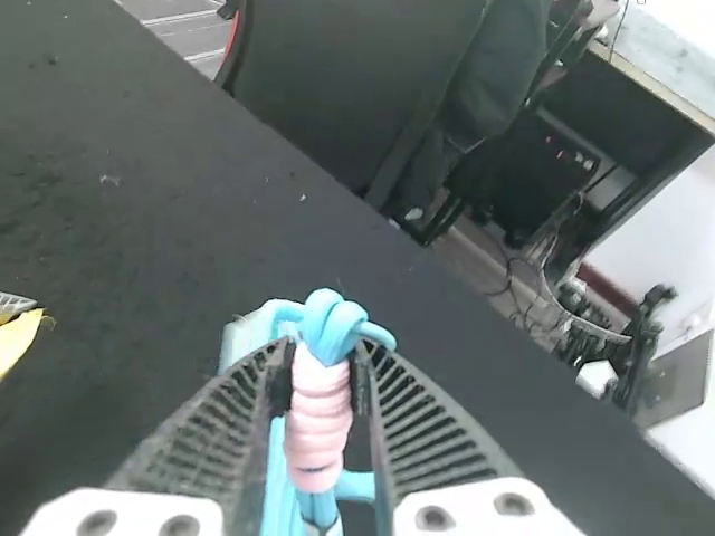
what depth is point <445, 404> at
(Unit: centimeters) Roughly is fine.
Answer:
Maybe 11 cm.
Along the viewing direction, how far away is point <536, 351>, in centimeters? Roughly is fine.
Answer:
Somewhere near 50 cm.
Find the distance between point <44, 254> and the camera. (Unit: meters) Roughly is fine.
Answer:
0.38 m.
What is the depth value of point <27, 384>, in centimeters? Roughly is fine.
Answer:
Its depth is about 33 cm.
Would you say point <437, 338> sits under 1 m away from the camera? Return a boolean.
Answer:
True
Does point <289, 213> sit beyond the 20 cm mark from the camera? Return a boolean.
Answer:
True
